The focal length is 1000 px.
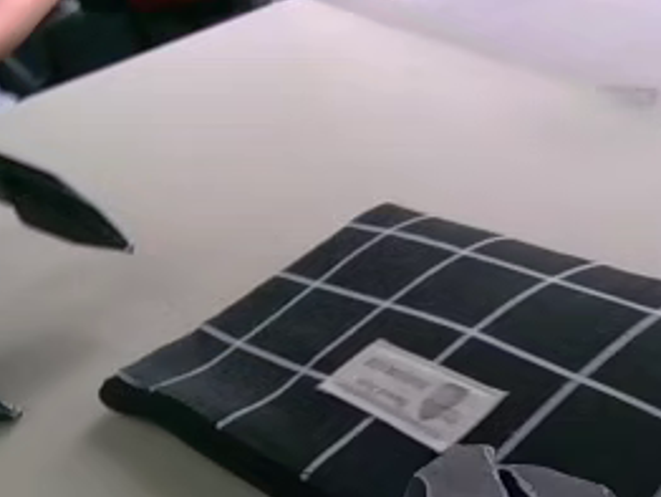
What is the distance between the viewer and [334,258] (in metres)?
0.343

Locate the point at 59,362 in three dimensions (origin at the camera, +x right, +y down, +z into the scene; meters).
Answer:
(-0.094, 0.040, 0.353)

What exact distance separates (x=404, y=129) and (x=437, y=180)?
0.067 metres

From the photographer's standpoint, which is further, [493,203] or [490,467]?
[493,203]

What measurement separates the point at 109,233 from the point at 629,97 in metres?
0.224

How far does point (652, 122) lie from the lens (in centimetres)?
40.1

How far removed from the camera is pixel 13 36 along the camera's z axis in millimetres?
1022

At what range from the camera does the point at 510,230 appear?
0.346m

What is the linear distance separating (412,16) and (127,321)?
33.1 centimetres

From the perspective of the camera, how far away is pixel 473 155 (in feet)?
1.359

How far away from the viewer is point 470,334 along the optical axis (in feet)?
0.900

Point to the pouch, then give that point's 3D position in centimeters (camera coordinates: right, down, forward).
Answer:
(536, 362), at (5.4, 2.9, 25.5)

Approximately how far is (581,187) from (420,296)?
0.098m

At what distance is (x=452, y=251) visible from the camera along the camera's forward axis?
0.321 metres

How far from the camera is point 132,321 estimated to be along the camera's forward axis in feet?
1.188

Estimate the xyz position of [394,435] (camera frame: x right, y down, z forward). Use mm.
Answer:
(16, 47, 248)

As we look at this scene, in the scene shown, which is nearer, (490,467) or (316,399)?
(490,467)

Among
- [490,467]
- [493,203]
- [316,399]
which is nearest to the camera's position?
[490,467]
